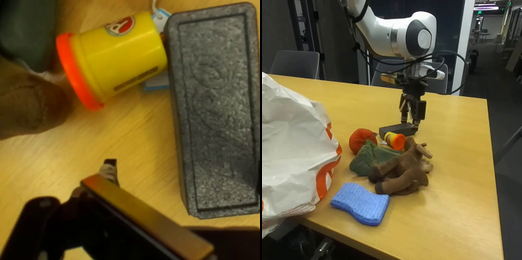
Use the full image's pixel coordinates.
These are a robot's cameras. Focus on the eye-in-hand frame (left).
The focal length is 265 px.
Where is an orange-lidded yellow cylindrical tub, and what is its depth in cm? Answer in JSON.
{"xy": [125, 56], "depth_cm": 14.5}
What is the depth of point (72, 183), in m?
0.206
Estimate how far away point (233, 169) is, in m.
0.158
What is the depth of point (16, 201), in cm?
21.6
